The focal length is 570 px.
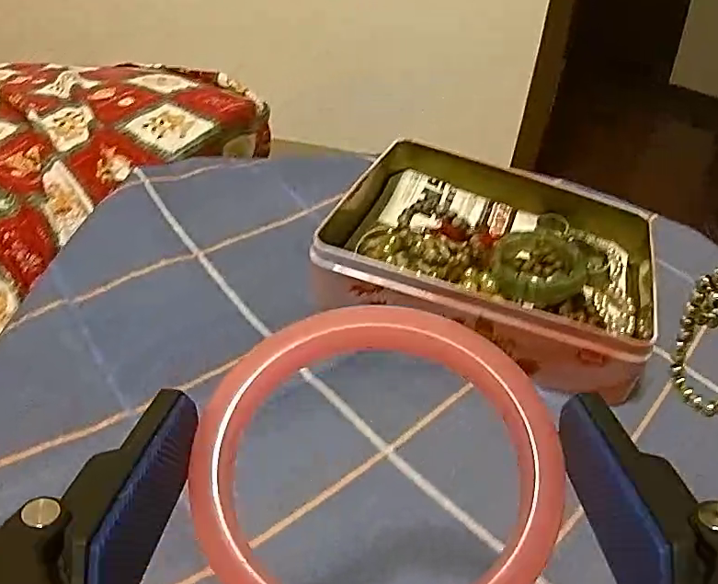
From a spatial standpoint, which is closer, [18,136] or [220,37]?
[18,136]

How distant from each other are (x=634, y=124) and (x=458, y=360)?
2.761m

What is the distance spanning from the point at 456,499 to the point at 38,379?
0.710ft

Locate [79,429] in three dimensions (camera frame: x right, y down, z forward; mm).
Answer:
(-134, 68, 244)

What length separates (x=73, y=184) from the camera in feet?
1.317

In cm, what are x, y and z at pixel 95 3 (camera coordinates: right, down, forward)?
(-79.1, -83.4, 138.2)

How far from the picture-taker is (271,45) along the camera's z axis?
1414mm

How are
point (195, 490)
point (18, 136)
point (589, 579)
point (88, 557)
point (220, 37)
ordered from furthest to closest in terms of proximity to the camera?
point (220, 37) → point (18, 136) → point (589, 579) → point (195, 490) → point (88, 557)

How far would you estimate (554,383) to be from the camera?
29.7 centimetres

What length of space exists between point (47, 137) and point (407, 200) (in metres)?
0.329

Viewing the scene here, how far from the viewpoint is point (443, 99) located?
1.446m

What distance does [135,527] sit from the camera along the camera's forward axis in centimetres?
8.2

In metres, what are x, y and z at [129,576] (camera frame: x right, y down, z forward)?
(-0.036, 0.045, 0.076)

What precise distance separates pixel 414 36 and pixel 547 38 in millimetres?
348

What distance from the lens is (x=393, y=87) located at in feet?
4.745

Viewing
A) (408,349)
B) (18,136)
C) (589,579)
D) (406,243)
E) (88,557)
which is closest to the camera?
(88,557)

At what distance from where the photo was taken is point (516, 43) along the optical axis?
4.297 feet

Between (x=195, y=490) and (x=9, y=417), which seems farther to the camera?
(x=9, y=417)

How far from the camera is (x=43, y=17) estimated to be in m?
1.423

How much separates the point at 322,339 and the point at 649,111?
123.15 inches

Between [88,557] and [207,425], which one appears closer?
[88,557]

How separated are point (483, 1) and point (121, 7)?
1018mm

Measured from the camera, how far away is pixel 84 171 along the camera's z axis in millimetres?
426
